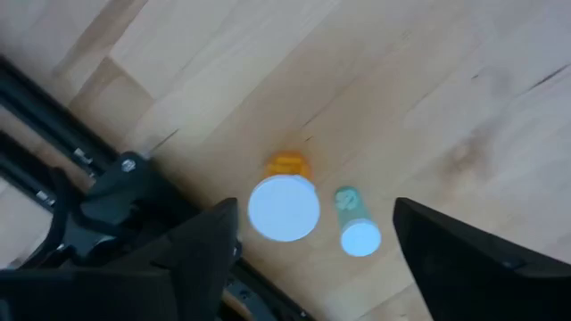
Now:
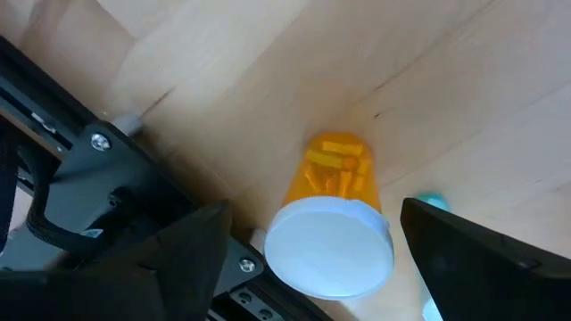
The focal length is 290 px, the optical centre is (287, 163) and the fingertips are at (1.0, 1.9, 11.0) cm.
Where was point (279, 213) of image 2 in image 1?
[255, 188]
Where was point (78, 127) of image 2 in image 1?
[108, 159]
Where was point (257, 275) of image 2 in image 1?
[238, 258]
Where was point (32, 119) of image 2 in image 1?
[74, 154]
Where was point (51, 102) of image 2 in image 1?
[91, 142]
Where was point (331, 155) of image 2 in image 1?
[284, 165]
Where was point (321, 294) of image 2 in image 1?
[283, 238]
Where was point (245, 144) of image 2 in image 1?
[226, 164]
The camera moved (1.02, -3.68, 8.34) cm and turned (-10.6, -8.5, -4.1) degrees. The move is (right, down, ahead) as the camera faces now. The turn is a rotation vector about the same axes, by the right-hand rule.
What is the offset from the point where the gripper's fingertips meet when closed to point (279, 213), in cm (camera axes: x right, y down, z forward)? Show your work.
In image 1: (255, 188)
Lens distortion: small
Without the rotation = (255, 188) rotated by (10.6, 8.5, 4.1) degrees = (298, 133)
Shift in y = 133 - 213 = -80 px
Pixels from centre = 133 - 163 = -30 px
Depth = (focal length × move down - pixels from centre × move ahead) / shift = (290 × (-3.68) - (-30) × 8.34) / (-80) = (-1067.2 - (-250.2)) / (-80) = -817 / (-80) = 10.2 cm
Right of the camera = (x - centre x) × depth / focal length = (279 - 287) × 10.2 / 290 = -0.3 cm
Down from the camera = (y - centre y) × depth / focal length = (213 - 163) × 10.2 / 290 = 1.8 cm
From the fingertips = (right, down, depth) - fingertips = (-0.3, 1.8, 10.2) - (1.0, 1.9, 11.0) = (-1.3, -0.1, -0.8) cm
Would closing now pinch that exact spot? yes
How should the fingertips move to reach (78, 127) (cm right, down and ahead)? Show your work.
In image 1: (108, 159)
Lens distortion: small
Without the rotation = (108, 159) rotated by (10.6, 8.5, 4.1) degrees = (162, 96)
Shift in x = 162 - 78 = 84 px
Pixels from centre = 162 - 287 = -125 px
Depth = (focal length × move right - pixels from centre × move ahead) / shift = (290 × 1.02 - (-125) × 8.34) / 84 = (295.8 - (-1042.5)) / 84 = 1338.3 / 84 = 15.9 cm
Right of the camera ≈ -11.7 cm
Down from the camera ≈ -2.1 cm
From the fingertips = (right, down, depth) - fingertips = (-11.7, -2.1, 15.9) - (1.0, 1.9, 11.0) = (-12.7, -4.0, 4.9) cm
Would closing now pinch that exact spot? no
